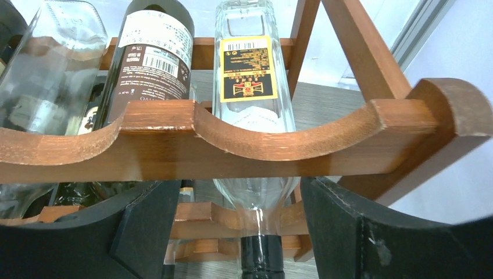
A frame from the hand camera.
- Rotate this picture by 180°. Which side is the bottle at 250,100 on relative to the maroon label at 154,72, right or left? Return JSON.
- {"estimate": "left"}
- Excluding the object nearer the left edge of the view, which one remains, the bottle at 250,100 or the maroon label at 154,72? Return JSON.
- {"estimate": "the bottle"}
